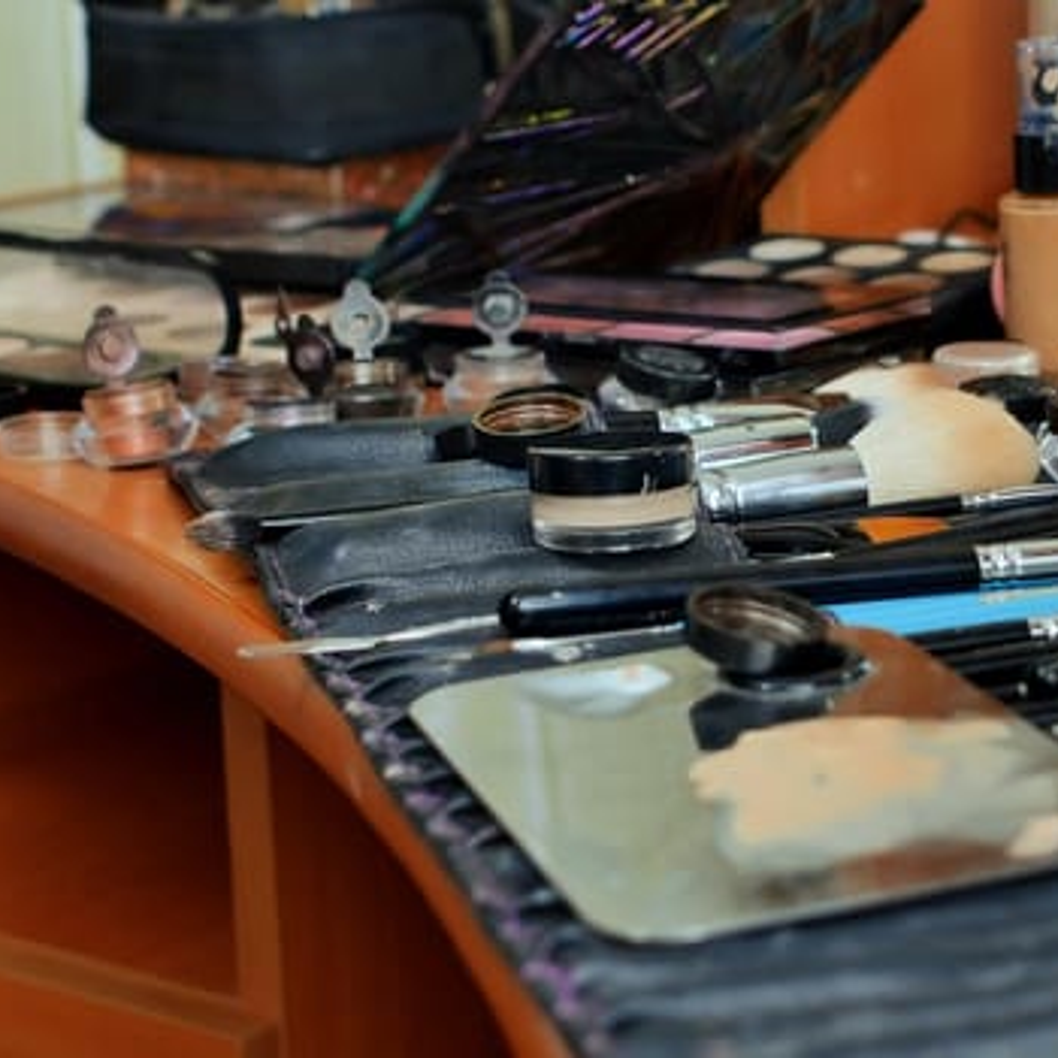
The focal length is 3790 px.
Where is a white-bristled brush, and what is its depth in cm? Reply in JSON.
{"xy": [884, 460], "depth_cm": 101.9}
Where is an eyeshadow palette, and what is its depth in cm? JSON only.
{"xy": [760, 303], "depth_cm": 124.3}
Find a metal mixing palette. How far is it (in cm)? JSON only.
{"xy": [684, 841], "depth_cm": 75.9}
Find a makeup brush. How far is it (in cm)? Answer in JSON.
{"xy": [863, 575], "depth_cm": 90.4}
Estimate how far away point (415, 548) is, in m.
0.957
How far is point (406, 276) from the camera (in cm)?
129.4
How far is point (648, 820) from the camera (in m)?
0.771
